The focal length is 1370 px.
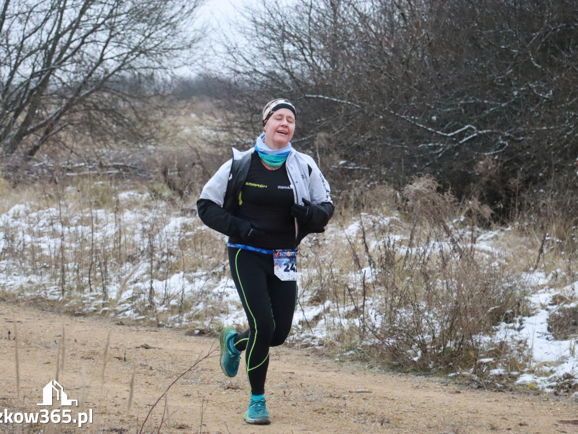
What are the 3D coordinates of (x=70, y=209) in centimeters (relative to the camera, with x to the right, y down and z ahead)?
(-383, -13, 2400)

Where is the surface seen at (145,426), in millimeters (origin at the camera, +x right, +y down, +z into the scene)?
(-844, 1228, 8025)

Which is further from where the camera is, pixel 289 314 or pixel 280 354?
pixel 280 354

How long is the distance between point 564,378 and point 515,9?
12.2 m

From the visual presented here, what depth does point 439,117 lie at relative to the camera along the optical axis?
79.5 ft

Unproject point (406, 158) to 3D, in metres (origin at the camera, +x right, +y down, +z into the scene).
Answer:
(2.12, -1.05, 24.63)

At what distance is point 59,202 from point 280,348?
5216 millimetres

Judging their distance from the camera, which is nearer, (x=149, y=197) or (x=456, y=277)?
(x=456, y=277)

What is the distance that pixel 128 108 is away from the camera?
41589 mm

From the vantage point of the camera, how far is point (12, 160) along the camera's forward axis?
115 ft

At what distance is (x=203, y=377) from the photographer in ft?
37.6

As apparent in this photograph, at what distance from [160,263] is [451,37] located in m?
8.47

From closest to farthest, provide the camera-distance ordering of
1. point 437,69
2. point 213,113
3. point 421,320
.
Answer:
point 421,320 < point 437,69 < point 213,113

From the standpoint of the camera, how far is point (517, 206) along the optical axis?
2153 centimetres

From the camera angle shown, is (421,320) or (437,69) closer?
(421,320)

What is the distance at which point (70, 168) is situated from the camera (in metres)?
33.3

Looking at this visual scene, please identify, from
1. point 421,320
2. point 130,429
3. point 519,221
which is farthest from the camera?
point 519,221

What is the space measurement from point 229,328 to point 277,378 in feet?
6.68

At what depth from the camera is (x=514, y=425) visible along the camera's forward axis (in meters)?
9.20

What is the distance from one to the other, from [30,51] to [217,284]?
870 inches

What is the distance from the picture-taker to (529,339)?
12.4 m

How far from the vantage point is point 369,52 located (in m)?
26.5

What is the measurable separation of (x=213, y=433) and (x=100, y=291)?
9.61m
